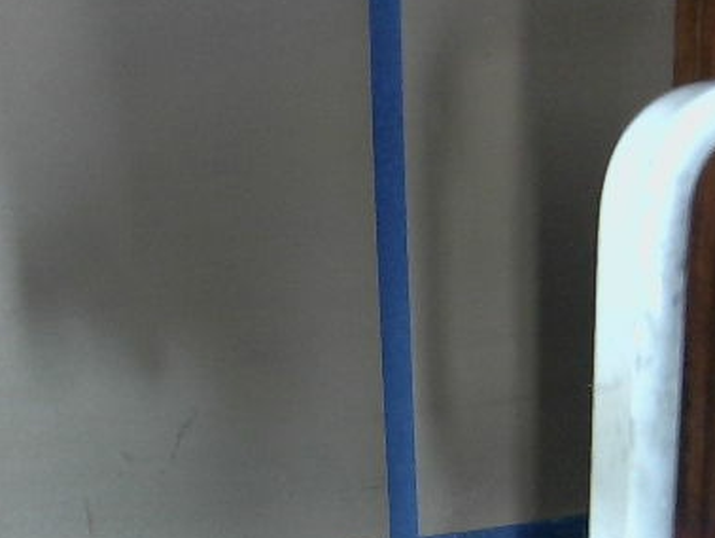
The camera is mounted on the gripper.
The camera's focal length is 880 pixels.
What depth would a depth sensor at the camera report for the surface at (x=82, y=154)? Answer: 247 millimetres.
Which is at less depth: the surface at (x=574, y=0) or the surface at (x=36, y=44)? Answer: The surface at (x=36, y=44).
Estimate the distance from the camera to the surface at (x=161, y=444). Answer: 264 millimetres.
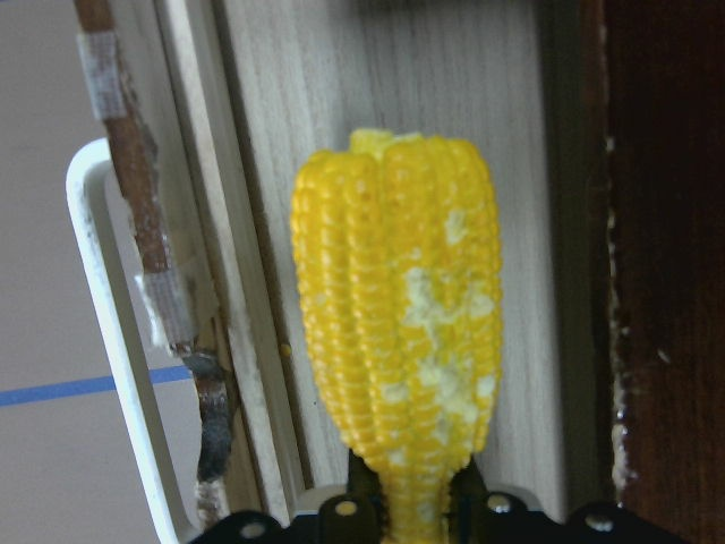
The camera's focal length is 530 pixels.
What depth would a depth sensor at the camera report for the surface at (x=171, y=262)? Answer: 140 millimetres.
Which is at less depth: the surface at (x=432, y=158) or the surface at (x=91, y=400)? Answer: The surface at (x=432, y=158).
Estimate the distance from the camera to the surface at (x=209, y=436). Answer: 168 millimetres.
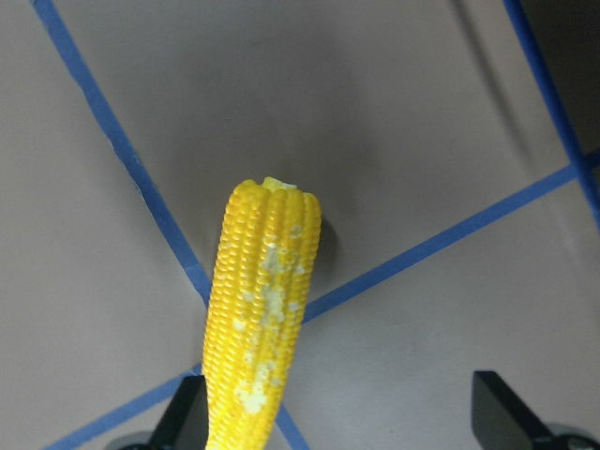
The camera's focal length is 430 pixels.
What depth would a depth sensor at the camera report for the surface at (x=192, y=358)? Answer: 265 millimetres.
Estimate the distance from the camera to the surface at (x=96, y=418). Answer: 263 millimetres.
